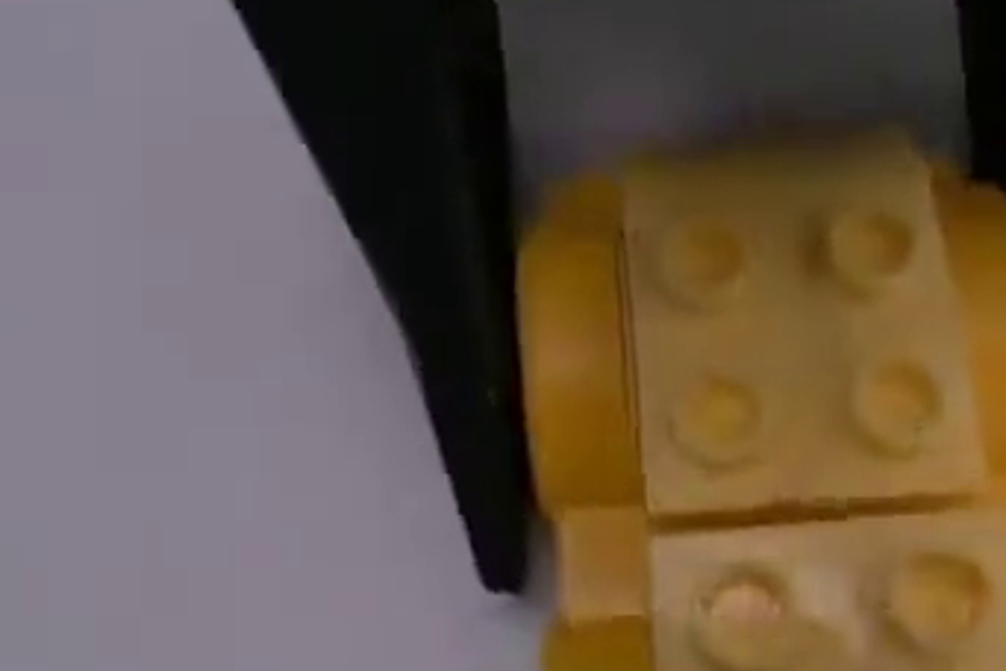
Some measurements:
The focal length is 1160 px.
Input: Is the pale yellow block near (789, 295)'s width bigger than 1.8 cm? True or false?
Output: True.
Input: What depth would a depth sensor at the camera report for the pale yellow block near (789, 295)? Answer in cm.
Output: About 11.3 cm from the camera.
